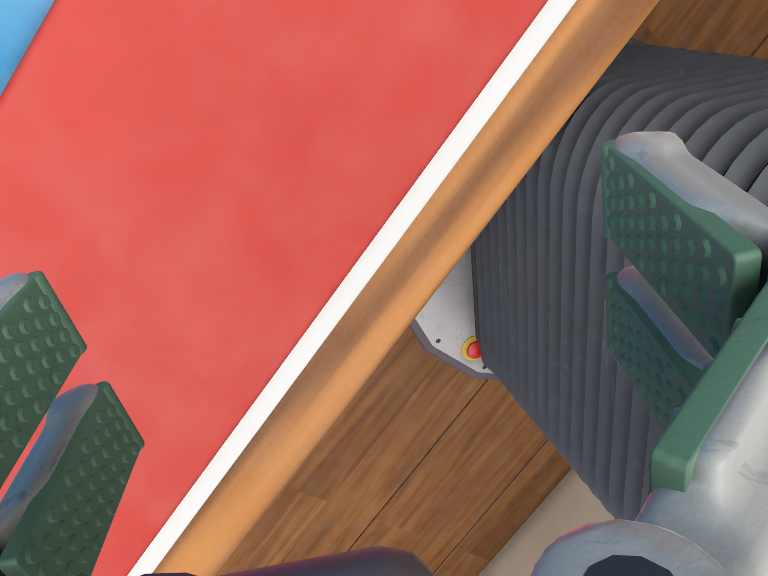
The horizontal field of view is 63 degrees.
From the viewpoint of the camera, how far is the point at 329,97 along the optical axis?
11.14 inches

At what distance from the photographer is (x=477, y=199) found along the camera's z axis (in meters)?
0.343

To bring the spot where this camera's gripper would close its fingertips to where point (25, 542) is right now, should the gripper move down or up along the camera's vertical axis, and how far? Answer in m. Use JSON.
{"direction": "down", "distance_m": 0.039}

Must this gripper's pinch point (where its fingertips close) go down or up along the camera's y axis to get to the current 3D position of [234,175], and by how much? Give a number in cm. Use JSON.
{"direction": "up", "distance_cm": 5.6}

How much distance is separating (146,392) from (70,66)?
6.20 inches

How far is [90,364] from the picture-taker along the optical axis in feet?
0.994

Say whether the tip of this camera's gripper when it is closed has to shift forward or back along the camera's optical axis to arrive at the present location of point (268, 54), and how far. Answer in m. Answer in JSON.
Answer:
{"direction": "forward", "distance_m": 0.132}

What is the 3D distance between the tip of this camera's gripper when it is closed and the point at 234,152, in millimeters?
170

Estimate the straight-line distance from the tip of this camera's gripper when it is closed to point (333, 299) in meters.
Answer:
0.200

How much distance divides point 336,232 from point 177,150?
0.274 ft

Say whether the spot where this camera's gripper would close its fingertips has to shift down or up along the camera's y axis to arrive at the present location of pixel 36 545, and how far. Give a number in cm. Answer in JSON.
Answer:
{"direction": "down", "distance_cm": 4.0}

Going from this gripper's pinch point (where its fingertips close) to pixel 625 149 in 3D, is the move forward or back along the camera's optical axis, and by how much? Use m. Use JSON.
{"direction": "back", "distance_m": 0.024}

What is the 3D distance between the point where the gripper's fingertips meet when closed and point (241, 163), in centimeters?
17.0

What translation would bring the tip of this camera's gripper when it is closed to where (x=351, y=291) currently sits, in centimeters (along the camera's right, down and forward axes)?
(-0.9, -0.3, 20.1)

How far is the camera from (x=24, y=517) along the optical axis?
11.1 cm

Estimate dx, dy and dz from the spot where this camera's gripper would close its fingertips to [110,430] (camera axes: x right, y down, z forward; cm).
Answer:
(-5.2, 2.7, 0.2)

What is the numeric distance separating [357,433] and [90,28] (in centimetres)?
122.5

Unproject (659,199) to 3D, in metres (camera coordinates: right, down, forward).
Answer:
(0.044, -0.014, 0.099)

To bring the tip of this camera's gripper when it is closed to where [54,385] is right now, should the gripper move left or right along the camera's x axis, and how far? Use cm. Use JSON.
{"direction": "left", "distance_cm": 5.6}

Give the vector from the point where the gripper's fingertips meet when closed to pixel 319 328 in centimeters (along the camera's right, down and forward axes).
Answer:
(-2.7, 1.7, 20.4)
